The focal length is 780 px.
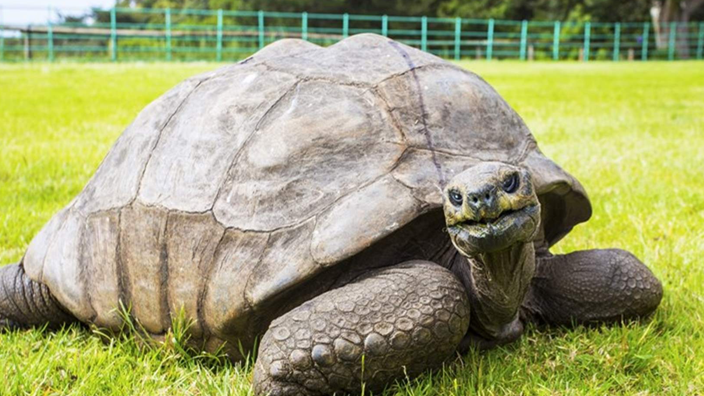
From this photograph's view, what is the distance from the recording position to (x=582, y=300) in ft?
7.90

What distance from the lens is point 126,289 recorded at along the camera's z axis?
2.31 metres

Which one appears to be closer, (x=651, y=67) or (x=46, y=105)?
(x=46, y=105)

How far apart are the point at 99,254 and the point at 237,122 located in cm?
59

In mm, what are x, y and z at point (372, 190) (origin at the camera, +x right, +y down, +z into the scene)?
(50, -19, 1959)

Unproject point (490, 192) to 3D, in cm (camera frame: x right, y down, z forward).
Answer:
(29, -1, 161)

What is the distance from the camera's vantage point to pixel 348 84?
2226 mm

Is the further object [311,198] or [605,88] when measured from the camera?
[605,88]

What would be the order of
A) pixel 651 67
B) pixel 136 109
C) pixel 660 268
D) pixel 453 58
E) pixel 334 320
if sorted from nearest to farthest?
pixel 334 320 → pixel 660 268 → pixel 136 109 → pixel 651 67 → pixel 453 58

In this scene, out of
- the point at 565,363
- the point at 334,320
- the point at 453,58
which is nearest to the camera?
the point at 334,320

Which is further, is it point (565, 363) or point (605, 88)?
point (605, 88)

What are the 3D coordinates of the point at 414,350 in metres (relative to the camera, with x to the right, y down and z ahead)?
(0.15, 0.36, 1.87)

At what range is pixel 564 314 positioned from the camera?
2432 millimetres

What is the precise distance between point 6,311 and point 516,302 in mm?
1643

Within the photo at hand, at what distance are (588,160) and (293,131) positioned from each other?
4007 millimetres

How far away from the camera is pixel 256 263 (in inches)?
77.7

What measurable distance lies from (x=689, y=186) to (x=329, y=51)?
3189 millimetres

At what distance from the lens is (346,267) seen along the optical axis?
2.02 m

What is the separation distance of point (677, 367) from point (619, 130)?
6.03 metres

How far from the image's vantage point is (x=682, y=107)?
34.6 ft

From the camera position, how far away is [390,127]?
6.90 ft

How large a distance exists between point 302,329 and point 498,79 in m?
15.6

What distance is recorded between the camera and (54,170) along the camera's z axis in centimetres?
506
